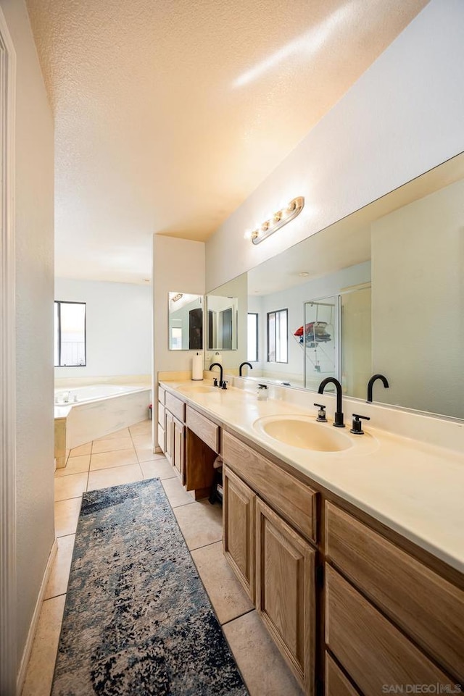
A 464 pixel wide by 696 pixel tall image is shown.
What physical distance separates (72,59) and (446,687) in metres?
2.35

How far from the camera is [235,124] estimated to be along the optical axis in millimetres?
1493

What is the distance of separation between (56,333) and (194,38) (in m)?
4.69

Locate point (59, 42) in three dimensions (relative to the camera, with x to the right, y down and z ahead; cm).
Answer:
(-74, -131, 109)

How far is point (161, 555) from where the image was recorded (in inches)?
59.4

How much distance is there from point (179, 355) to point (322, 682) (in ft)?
8.56

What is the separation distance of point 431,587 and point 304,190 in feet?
5.85

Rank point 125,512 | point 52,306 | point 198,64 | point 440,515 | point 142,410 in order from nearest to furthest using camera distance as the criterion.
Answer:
point 440,515, point 198,64, point 52,306, point 125,512, point 142,410

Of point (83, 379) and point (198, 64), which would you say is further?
point (83, 379)

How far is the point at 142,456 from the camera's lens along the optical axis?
294 centimetres

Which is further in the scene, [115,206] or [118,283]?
[118,283]

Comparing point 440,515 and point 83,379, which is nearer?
point 440,515

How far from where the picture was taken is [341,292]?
139 centimetres

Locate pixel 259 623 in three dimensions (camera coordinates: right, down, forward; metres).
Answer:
(0.13, 1.24, 1.15)

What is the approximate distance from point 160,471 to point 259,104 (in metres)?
2.96

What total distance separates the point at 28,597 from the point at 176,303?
252 cm

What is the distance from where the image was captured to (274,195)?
1.87 m

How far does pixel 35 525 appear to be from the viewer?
3.78 feet

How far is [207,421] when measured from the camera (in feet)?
5.15

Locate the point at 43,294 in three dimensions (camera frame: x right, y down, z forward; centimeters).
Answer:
(-97, -28, 131)

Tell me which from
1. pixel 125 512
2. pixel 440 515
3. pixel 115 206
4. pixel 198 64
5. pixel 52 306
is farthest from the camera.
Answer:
pixel 115 206

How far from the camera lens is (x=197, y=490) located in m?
2.07

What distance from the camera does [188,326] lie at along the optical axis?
121 inches
